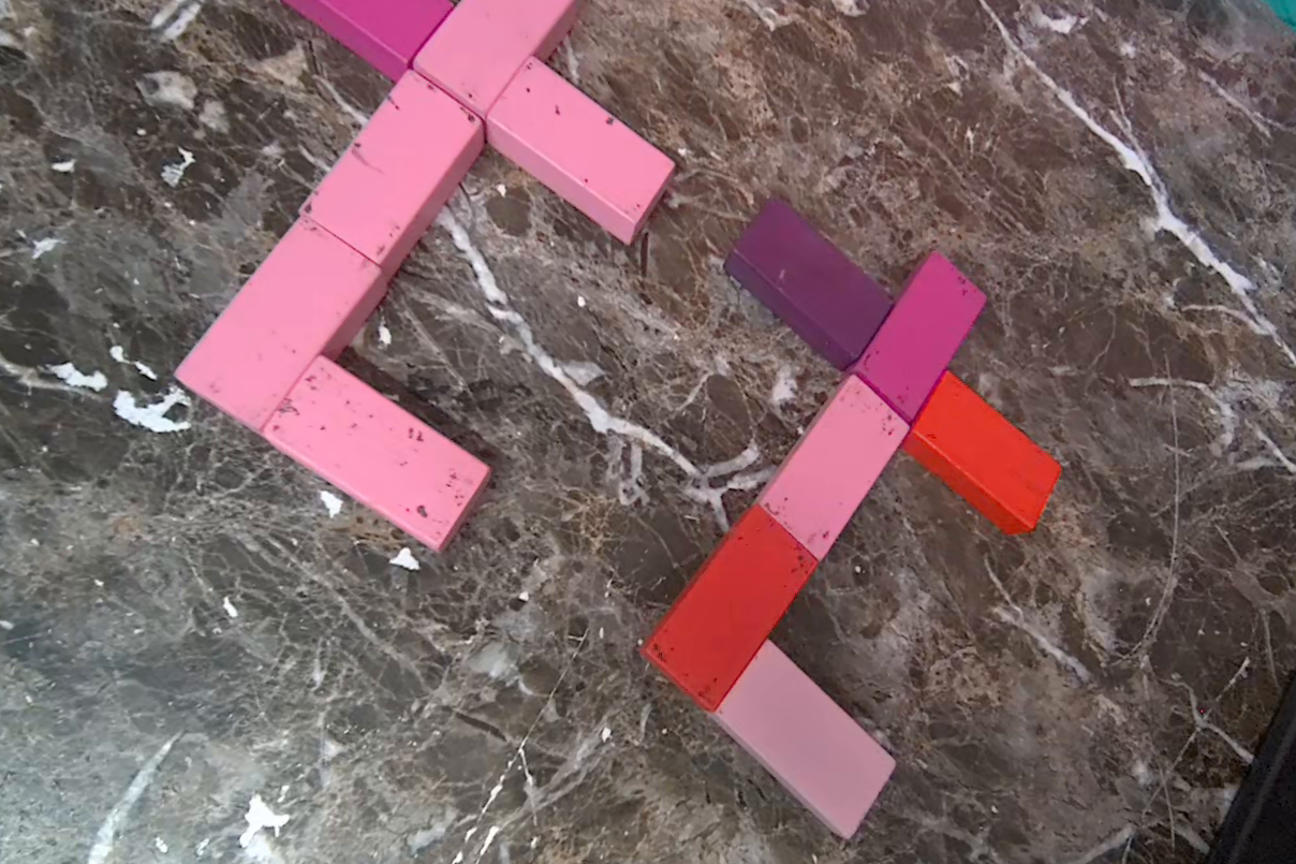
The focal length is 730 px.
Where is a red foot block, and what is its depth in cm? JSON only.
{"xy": [752, 576], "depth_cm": 24.4}
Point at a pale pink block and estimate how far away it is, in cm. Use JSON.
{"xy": [553, 129], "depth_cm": 25.1}
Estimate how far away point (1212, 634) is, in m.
0.305
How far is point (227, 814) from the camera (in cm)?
21.0
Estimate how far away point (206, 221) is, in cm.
23.3
